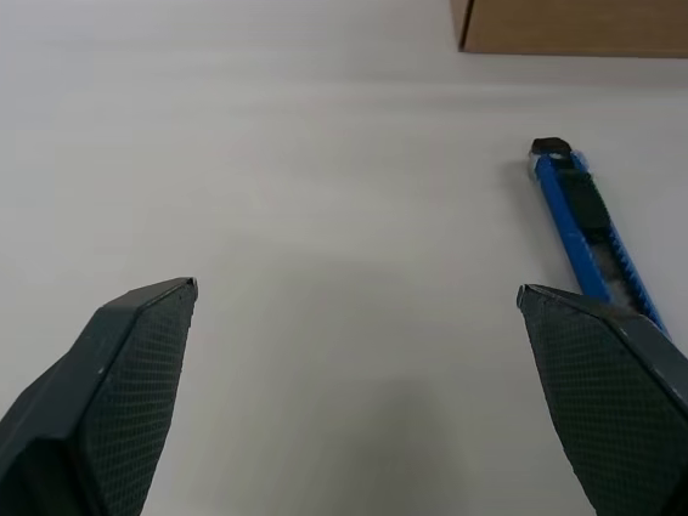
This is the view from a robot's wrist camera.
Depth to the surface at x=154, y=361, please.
It's 7.4 centimeters away.
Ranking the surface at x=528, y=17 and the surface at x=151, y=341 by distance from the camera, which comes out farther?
I'd go with the surface at x=528, y=17.
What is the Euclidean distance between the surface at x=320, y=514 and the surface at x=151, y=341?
It comes to 4.3 centimeters.
